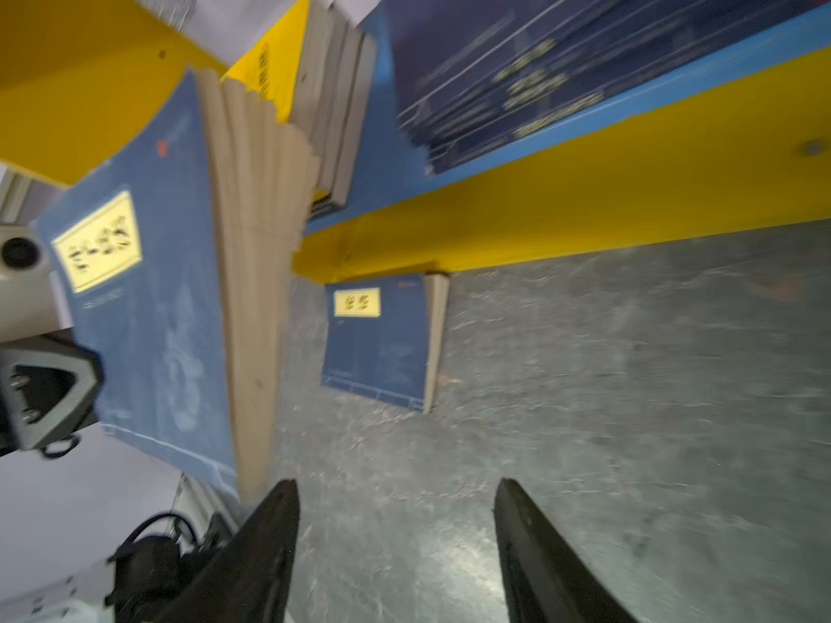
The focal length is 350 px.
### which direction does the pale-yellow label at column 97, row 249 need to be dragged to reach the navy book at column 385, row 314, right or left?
Right

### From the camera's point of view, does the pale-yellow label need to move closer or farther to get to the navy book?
Farther

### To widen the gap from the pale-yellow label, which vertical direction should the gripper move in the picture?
Down

